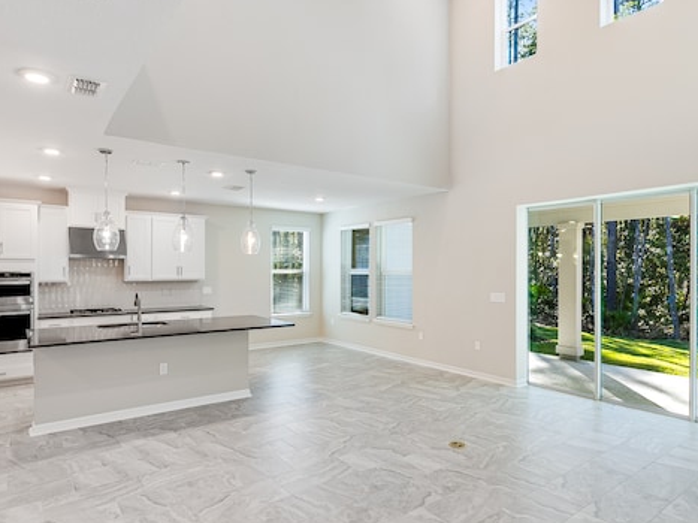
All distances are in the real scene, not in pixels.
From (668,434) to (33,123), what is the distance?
6.15 meters

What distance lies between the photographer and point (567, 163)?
5.48 meters

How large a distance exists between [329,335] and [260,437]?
5.03 m

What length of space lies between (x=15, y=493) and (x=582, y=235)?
5969 millimetres

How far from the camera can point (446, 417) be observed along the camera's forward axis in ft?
15.3

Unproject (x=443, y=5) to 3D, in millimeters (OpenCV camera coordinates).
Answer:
(1377, -3780, 6784)

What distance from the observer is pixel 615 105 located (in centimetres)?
508

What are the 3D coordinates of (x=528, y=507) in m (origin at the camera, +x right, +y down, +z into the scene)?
(1.14, 1.57, 2.94)

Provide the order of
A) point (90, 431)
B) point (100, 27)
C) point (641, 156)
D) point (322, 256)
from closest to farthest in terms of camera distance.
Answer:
point (100, 27)
point (90, 431)
point (641, 156)
point (322, 256)

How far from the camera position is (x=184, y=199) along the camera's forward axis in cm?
718

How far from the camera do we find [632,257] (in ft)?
16.8

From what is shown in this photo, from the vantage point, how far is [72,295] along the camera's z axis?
21.1 ft

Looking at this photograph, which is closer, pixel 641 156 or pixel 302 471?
pixel 302 471

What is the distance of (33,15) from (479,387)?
5.61 meters

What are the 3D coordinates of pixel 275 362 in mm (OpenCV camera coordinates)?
(-1171, 1601, 7135)

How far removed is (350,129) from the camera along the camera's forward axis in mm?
5501

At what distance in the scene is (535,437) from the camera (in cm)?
418

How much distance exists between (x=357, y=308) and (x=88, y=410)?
503 centimetres

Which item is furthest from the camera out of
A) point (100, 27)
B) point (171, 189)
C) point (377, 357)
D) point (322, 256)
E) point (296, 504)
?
point (322, 256)

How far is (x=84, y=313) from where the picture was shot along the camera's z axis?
628 centimetres

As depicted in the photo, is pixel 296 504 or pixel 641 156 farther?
pixel 641 156

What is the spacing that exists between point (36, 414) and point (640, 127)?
6596 millimetres

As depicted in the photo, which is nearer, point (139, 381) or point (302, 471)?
point (302, 471)
